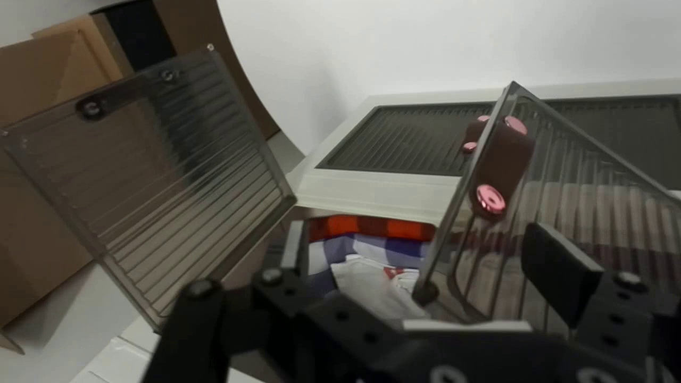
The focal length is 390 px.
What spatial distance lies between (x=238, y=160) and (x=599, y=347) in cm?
40.3

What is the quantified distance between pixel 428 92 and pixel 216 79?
35.2cm

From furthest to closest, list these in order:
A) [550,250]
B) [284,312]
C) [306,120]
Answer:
[306,120]
[550,250]
[284,312]

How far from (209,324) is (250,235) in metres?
0.366

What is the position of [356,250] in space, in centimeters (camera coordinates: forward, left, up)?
(48.5, -1.7, -7.1)

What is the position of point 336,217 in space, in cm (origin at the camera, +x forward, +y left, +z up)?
(49.2, 0.8, -3.1)

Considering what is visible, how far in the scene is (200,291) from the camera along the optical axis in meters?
0.103

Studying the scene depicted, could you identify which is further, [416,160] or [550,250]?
[416,160]

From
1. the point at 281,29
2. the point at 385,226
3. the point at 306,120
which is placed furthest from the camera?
the point at 306,120

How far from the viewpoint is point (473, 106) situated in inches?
21.72

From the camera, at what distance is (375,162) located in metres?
0.506

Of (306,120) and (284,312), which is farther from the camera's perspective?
(306,120)

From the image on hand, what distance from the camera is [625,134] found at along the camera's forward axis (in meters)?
0.423

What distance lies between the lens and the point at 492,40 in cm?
55.0

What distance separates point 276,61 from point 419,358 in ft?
2.378

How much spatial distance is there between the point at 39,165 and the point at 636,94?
622mm

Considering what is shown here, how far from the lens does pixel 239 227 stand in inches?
17.45

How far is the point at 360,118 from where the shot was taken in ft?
2.060

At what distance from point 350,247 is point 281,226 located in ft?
0.298

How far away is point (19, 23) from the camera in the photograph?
0.871 metres

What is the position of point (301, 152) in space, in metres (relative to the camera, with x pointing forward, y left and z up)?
(0.881, 0.092, 0.091)

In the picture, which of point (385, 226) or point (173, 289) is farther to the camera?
point (385, 226)

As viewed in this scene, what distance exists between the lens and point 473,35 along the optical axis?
21.99 inches
